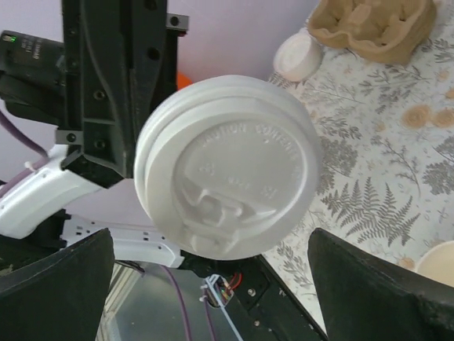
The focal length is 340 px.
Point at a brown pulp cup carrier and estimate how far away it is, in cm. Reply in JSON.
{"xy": [381, 27], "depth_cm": 55.5}
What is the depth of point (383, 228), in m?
0.49
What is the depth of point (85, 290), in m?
0.12
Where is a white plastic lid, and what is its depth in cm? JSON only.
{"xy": [229, 147], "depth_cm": 13.9}
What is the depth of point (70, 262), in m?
0.10
